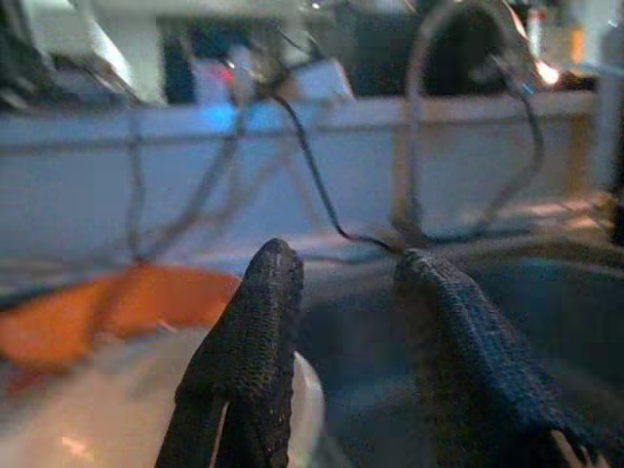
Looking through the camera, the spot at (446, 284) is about 78 millimeters away.
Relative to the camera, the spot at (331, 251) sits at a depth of 591 millimeters.
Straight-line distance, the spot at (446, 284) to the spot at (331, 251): 513 millimeters.
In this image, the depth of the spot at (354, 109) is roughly 532 millimeters.
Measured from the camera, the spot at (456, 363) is 66 millimeters away.
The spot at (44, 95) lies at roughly 441 millimeters from the camera.
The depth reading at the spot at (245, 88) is 504 millimeters.
